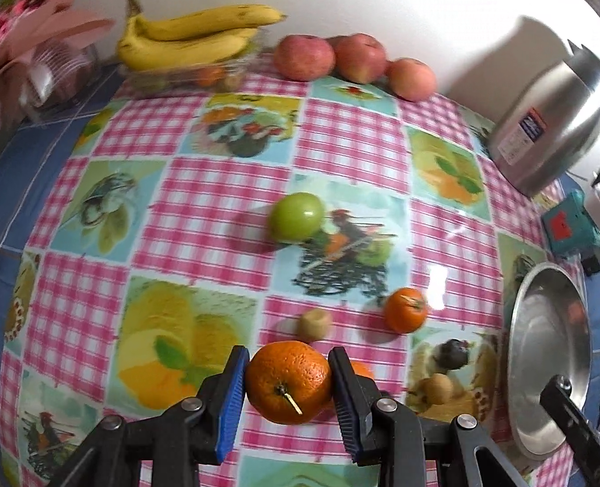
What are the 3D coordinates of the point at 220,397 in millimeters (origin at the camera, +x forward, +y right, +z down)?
(70, -24, 46)

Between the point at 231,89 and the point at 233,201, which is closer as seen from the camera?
the point at 233,201

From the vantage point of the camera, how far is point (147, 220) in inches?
8.88

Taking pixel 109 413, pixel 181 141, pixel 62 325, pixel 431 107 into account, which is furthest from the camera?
pixel 431 107

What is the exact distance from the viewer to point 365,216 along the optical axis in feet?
0.822

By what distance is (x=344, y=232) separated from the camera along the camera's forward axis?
0.241 metres

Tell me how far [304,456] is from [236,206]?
22.0 cm

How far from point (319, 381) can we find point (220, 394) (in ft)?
0.122

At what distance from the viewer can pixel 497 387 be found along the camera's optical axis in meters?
0.197

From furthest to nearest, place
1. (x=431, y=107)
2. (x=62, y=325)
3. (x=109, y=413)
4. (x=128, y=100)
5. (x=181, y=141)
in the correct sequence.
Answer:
(x=431, y=107)
(x=128, y=100)
(x=181, y=141)
(x=62, y=325)
(x=109, y=413)

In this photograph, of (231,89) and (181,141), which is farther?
(231,89)

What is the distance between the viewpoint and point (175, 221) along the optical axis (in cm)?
22.8

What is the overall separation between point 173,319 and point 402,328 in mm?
181

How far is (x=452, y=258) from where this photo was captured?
0.803 ft

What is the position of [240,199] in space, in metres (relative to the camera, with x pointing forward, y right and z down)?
(0.243, -0.053, -0.041)

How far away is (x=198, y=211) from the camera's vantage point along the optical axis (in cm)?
23.4

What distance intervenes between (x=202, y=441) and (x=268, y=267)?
6.67 inches

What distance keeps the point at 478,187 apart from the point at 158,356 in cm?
39.4

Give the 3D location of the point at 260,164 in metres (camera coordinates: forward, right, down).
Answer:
(0.259, -0.037, -0.078)

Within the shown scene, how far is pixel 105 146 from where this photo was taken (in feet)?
0.842

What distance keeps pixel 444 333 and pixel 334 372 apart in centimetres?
17.4

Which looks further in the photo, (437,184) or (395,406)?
(437,184)

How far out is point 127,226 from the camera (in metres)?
0.221
